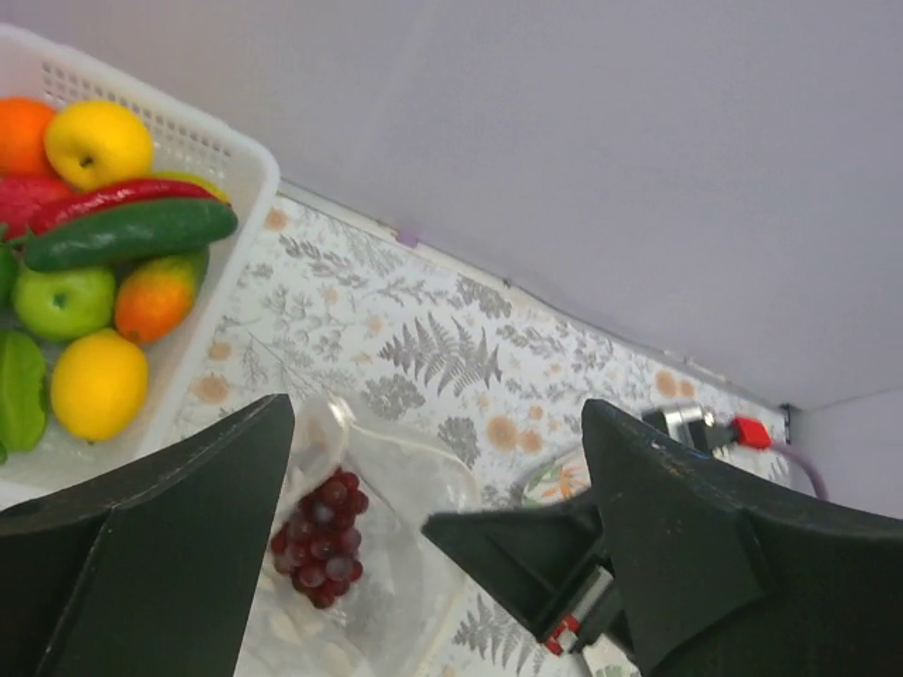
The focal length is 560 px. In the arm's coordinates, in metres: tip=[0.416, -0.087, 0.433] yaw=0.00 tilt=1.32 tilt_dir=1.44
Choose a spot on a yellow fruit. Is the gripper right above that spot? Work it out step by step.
Yellow fruit: at (99, 381)
Spot straight below the gripper: (229, 527)
Error right in the picture ≈ -0.120 m
Error up in the picture ≈ 0.097 m
Picture right, in the arm's axes = (cos(yaw), sin(yaw)) = (cos(0.00), sin(0.00)) = (1.000, 0.000)
Picture up, in the arm's axes = (-sin(yaw), cos(yaw)) = (0.000, 1.000)
Move = error right · picture right + error up · picture up = -0.120 · (1.000, 0.000) + 0.097 · (0.000, 1.000) = (-0.120, 0.097) m
Target = tip + move = (0.416, -0.087) + (-0.120, 0.097) = (0.296, 0.010) m
Distance to move = √((-0.120)² + 0.097²) = 0.154 m
Lined up (within 0.02 m)? 0.154 ≥ 0.02, so no
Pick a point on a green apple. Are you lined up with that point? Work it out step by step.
Green apple: at (67, 303)
Spot straight below the gripper: (229, 527)
Error right in the picture ≈ -0.154 m
Error up in the picture ≈ 0.153 m
Picture right, in the arm's axes = (cos(yaw), sin(yaw)) = (cos(0.00), sin(0.00)) = (1.000, 0.000)
Picture up, in the arm's axes = (-sin(yaw), cos(yaw)) = (0.000, 1.000)
Move = error right · picture right + error up · picture up = -0.154 · (1.000, 0.000) + 0.153 · (0.000, 1.000) = (-0.154, 0.153) m
Target = tip + move = (0.416, -0.087) + (-0.154, 0.153) = (0.262, 0.066) m
Distance to move = √((-0.154)² + 0.153²) = 0.217 m
Lined up (within 0.02 m)? 0.217 ≥ 0.02, so no
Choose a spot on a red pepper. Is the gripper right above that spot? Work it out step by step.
Red pepper: at (58, 212)
Spot straight below the gripper: (229, 527)
Error right in the picture ≈ -0.173 m
Error up in the picture ≈ 0.219 m
Picture right, in the arm's axes = (cos(yaw), sin(yaw)) = (cos(0.00), sin(0.00)) = (1.000, 0.000)
Picture up, in the arm's axes = (-sin(yaw), cos(yaw)) = (0.000, 1.000)
Move = error right · picture right + error up · picture up = -0.173 · (1.000, 0.000) + 0.219 · (0.000, 1.000) = (-0.173, 0.219) m
Target = tip + move = (0.416, -0.087) + (-0.173, 0.219) = (0.243, 0.132) m
Distance to move = √((-0.173)² + 0.219²) = 0.279 m
Lined up (within 0.02 m)? 0.279 ≥ 0.02, so no
